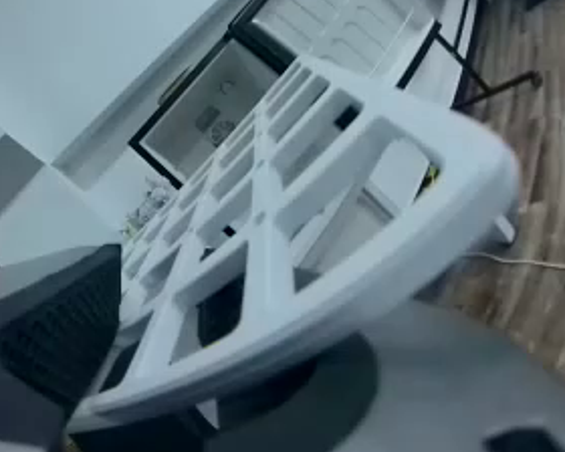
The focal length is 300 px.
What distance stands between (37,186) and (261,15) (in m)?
0.923

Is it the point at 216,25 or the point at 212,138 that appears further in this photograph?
the point at 216,25

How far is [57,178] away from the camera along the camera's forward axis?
33.51 inches

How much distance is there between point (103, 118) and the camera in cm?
97.0

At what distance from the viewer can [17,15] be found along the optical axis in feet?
2.342

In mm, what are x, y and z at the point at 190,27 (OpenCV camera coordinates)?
(-326, -790, 1019)

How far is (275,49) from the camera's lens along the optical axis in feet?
2.117

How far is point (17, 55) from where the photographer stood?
0.750 meters

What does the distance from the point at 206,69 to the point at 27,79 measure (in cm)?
80.0

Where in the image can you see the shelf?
(317, 182)

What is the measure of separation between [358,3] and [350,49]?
13.2 cm

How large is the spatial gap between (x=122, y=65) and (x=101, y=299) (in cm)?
117.1

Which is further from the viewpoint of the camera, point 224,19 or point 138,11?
point 224,19

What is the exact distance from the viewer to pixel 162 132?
749mm

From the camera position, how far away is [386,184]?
1.523 metres

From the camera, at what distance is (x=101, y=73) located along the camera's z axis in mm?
907

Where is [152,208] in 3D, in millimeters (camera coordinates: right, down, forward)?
(-268, -25, 619)
